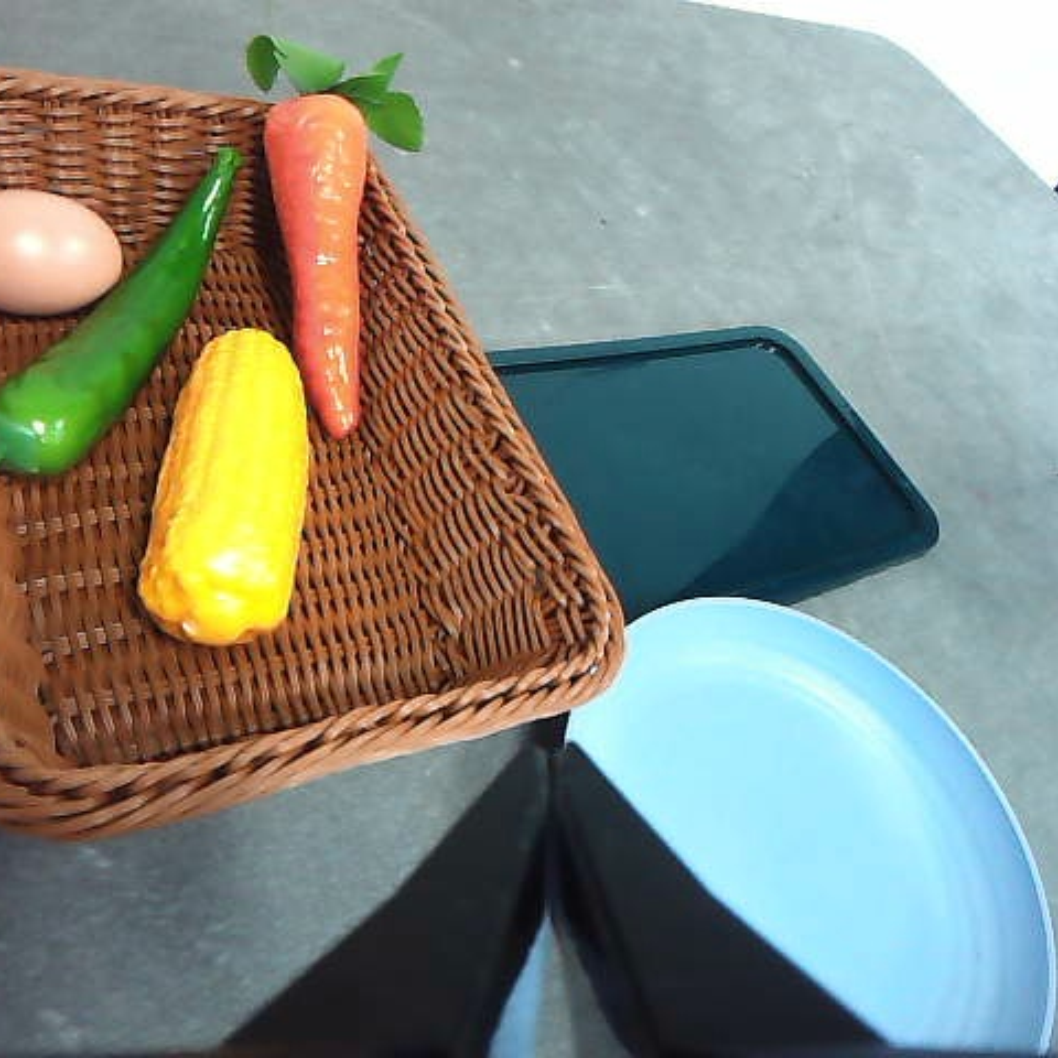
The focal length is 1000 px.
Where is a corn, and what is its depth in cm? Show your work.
Pixel: (228, 486)
Edges: (160, 473), (307, 502)
Apparent size = sqrt((307 - 160)^2 + (502 - 473)^2) = 150 px
Actual size ≈ 4.6 cm
Depth = focal length * actual size / apparent size = 1000 * 4.6 / 150 = 30.7 cm
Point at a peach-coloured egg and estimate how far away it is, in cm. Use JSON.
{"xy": [27, 250], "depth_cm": 35.0}
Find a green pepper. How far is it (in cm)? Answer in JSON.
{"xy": [104, 344], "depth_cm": 34.5}
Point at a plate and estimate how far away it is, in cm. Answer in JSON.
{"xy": [821, 838], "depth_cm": 38.7}
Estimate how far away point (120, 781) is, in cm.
23.3
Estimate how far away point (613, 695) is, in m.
0.375
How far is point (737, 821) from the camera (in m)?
0.375
